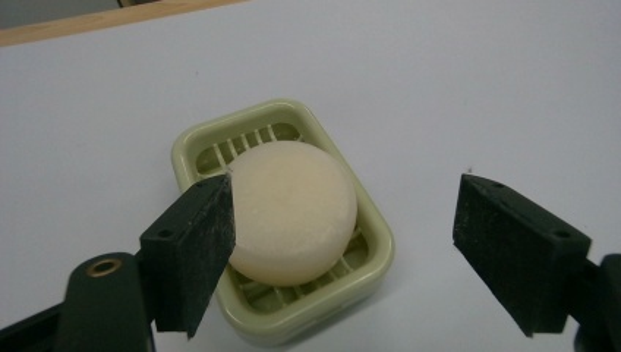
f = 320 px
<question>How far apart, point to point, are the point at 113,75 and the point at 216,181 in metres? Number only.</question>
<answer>0.22</answer>
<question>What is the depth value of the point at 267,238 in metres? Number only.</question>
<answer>0.15</answer>
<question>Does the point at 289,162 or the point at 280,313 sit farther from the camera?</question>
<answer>point at 289,162</answer>
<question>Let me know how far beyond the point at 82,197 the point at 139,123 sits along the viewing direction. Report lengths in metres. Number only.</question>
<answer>0.03</answer>
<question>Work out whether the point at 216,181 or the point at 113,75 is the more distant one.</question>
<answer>point at 113,75</answer>
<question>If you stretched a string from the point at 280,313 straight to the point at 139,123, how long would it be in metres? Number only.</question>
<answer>0.17</answer>
